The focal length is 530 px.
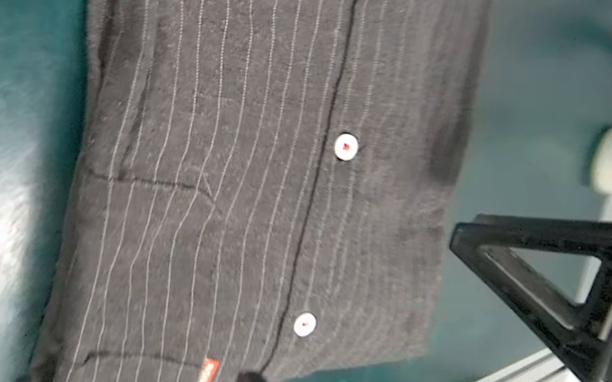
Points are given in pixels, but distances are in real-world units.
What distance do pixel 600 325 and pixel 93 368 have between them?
0.228 meters

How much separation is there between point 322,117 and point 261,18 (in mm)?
58

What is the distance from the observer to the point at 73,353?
191mm

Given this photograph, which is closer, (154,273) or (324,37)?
(154,273)

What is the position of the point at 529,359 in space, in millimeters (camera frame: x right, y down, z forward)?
(215, 158, 683)

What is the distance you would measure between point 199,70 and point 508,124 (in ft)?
1.104

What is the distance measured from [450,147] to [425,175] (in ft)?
0.078

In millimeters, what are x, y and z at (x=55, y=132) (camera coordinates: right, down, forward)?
(-95, -20, 187)

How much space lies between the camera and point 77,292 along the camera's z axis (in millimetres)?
188

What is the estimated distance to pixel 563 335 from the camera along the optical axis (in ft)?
1.041

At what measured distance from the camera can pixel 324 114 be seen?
0.832ft

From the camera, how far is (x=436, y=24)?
30.6 centimetres

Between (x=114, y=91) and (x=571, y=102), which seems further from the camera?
(x=571, y=102)

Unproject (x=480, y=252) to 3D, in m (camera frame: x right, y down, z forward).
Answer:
(0.085, 0.027, 0.331)

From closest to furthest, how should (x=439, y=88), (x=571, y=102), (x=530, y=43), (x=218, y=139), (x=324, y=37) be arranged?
(x=218, y=139) < (x=324, y=37) < (x=439, y=88) < (x=530, y=43) < (x=571, y=102)

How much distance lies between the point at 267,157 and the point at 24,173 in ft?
0.331

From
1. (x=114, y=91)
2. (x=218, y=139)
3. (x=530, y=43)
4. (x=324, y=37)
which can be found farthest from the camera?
(x=530, y=43)

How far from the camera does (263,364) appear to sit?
271 millimetres

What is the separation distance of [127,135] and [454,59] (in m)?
0.211

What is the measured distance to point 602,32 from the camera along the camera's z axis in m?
0.551

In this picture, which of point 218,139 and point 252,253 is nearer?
point 218,139

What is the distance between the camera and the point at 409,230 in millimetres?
344

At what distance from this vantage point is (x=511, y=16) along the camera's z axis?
0.423 meters
